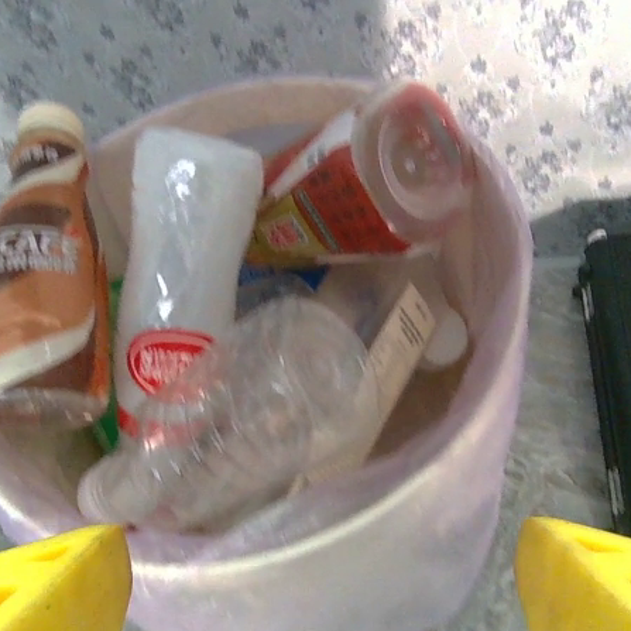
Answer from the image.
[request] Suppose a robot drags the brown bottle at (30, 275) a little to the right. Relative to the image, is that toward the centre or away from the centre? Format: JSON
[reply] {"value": "toward the centre"}
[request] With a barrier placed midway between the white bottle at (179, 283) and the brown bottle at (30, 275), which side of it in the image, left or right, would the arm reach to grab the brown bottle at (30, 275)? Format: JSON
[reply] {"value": "left"}
